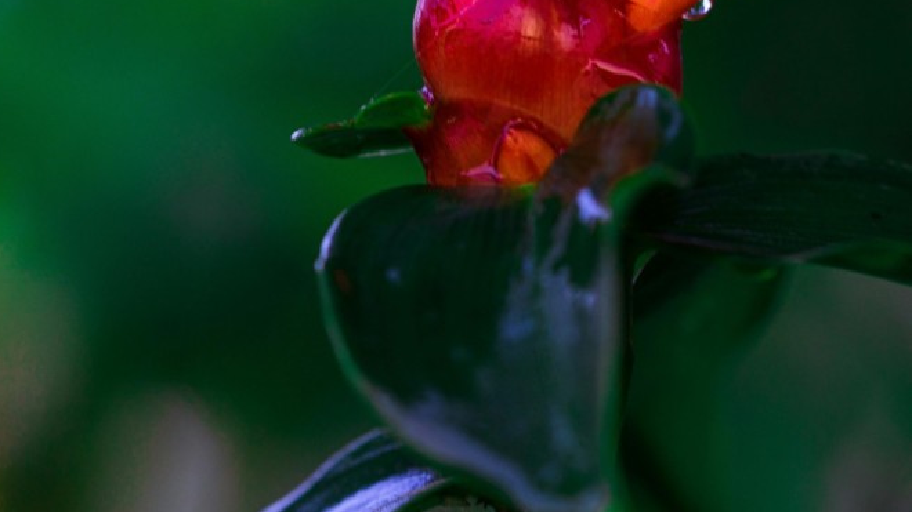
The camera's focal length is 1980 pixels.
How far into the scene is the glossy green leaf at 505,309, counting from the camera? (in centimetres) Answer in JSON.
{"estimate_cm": 24.7}
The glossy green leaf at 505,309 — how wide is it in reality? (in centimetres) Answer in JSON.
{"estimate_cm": 5.1}
